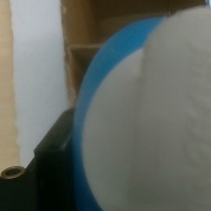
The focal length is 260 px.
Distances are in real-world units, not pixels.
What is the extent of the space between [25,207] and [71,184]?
2.0cm

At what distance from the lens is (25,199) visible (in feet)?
0.213

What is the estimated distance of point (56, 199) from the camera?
8.0cm

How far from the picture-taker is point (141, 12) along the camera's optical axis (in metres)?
0.327

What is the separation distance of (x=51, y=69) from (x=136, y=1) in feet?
0.462

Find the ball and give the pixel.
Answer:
(185, 133)

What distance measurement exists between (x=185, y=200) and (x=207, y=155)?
0.039 feet

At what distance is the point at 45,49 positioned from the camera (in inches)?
14.21

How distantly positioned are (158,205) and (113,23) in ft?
1.007

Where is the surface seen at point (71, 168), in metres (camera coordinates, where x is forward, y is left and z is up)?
(0.080, 0.010, -0.020)

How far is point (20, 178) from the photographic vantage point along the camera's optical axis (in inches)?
2.86

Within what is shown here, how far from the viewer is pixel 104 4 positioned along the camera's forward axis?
0.304 m

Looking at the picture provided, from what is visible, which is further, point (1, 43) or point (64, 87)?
point (1, 43)

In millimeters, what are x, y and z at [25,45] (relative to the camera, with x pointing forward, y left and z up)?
(368, 107, 81)

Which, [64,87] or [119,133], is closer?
[119,133]

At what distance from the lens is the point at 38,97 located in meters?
0.355

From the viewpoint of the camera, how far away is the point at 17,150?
36.3cm

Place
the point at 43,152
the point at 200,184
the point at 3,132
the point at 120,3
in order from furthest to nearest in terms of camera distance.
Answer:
1. the point at 3,132
2. the point at 120,3
3. the point at 43,152
4. the point at 200,184
